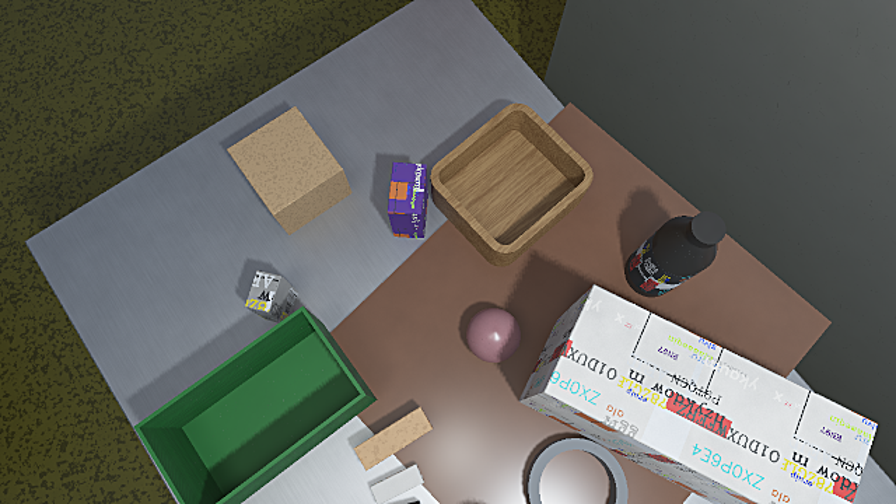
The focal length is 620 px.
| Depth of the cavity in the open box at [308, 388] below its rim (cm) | 9.4 centimeters |
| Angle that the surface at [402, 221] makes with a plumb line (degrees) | 0 deg |
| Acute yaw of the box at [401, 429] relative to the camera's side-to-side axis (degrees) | 31 deg |
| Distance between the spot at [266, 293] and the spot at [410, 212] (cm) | 16.3 centimeters |
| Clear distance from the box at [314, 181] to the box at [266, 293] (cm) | 6.0 centimeters |
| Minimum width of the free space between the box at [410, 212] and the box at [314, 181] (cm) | 5.4 centimeters |
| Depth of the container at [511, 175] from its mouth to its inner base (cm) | 4.8 centimeters |
